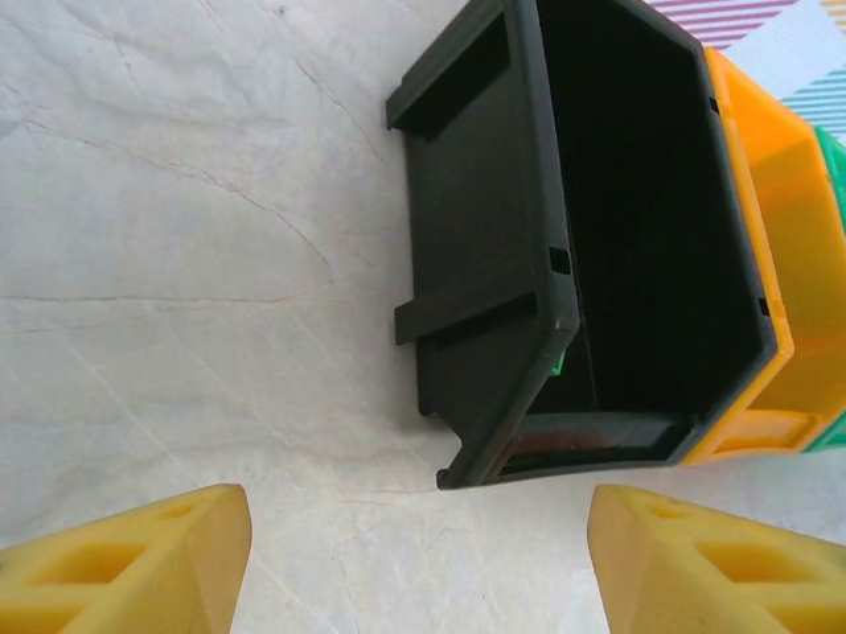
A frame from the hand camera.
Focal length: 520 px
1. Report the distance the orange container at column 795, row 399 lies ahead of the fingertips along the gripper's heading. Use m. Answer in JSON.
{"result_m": 0.162}
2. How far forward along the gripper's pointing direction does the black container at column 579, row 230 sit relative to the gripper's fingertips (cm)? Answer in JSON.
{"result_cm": 18.6}
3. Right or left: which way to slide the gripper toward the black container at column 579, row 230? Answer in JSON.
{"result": "right"}
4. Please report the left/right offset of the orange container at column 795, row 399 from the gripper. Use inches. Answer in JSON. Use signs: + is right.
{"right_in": 8.1}
